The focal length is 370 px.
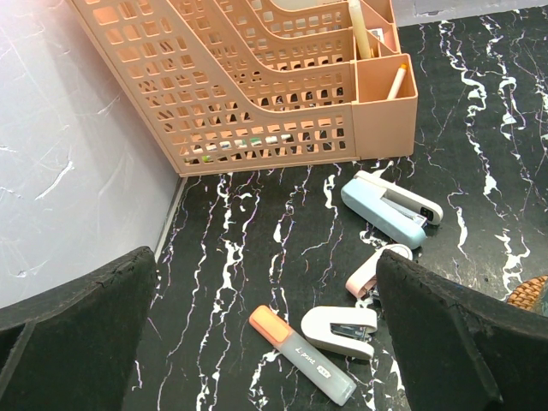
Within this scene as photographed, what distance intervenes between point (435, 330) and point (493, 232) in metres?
0.33

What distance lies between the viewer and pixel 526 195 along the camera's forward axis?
1.274 ft

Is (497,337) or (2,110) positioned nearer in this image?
(497,337)

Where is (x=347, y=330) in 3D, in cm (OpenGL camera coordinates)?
(6.5, -11.2, -32.8)

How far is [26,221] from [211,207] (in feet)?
0.69

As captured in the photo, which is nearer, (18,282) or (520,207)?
(18,282)

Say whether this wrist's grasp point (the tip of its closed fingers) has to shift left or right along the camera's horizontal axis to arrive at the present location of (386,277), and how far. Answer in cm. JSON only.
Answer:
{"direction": "right", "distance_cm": 4.6}

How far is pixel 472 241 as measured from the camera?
37.2 centimetres

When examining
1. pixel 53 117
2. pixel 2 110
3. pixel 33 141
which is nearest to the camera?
pixel 2 110

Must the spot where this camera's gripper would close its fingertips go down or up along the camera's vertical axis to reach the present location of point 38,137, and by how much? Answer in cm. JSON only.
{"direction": "up", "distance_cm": 8.2}

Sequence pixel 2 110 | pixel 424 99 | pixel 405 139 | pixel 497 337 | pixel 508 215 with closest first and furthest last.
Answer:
pixel 497 337 → pixel 2 110 → pixel 508 215 → pixel 405 139 → pixel 424 99

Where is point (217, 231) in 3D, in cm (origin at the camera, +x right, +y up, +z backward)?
(-7.0, -3.2, -45.8)

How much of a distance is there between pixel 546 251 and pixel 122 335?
386 millimetres

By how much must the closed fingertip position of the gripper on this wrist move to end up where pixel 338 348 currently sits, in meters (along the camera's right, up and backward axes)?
(0.060, -0.107, -0.174)

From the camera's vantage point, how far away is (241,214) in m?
0.47

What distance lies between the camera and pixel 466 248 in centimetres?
36.9

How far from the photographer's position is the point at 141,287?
0.13m

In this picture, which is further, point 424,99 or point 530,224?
point 424,99

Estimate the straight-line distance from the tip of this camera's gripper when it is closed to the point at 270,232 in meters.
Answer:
0.29

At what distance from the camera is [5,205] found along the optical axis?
1.003ft

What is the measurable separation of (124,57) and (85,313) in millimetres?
374

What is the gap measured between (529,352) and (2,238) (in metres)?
0.36

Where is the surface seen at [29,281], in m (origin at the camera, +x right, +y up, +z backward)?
(-0.218, -0.068, -0.324)

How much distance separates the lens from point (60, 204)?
36.1 cm

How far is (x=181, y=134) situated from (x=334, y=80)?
0.681 feet

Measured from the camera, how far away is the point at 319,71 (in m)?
0.47

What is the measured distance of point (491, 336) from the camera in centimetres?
7.7
